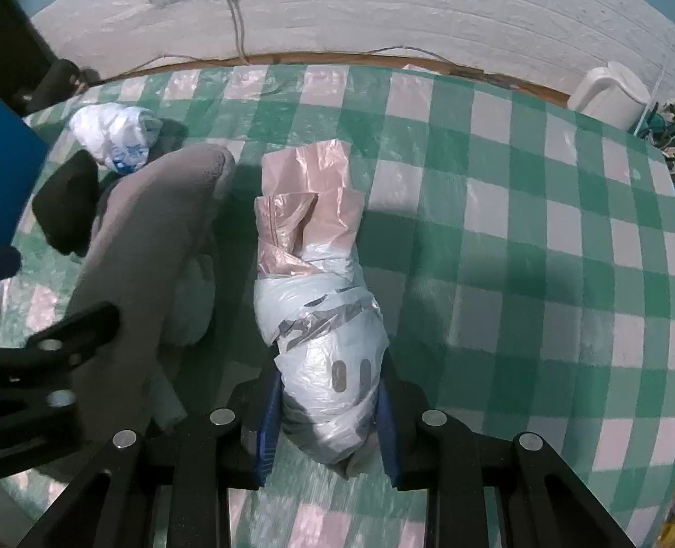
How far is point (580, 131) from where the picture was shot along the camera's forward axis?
0.611ft

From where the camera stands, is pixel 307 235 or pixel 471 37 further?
pixel 471 37

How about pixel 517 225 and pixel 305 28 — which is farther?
pixel 305 28

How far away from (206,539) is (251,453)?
0.03 metres

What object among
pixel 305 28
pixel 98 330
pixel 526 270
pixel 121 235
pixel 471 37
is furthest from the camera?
pixel 305 28

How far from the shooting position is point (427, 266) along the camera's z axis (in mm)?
185

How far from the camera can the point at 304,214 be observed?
0.371ft

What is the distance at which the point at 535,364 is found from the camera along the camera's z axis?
0.537 feet

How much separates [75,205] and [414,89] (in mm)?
244

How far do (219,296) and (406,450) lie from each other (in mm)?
149

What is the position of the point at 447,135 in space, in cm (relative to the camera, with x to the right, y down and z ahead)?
(7.5, -9.3, 19.8)

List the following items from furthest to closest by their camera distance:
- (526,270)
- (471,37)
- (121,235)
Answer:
1. (471,37)
2. (526,270)
3. (121,235)

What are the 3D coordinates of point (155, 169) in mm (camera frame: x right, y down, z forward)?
(-98, -57, 151)

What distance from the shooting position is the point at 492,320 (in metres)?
0.17

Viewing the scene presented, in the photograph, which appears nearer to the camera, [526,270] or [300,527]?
[300,527]

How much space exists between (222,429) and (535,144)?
248 mm

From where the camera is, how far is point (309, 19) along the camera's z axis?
596 millimetres

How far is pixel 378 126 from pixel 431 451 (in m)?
0.19

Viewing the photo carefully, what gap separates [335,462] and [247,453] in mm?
38

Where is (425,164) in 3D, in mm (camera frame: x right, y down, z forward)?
(57, -71, 197)

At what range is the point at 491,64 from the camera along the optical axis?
2.034 feet

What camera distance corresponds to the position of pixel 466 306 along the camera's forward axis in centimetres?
17.8

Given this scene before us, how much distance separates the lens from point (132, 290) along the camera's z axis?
12.9cm
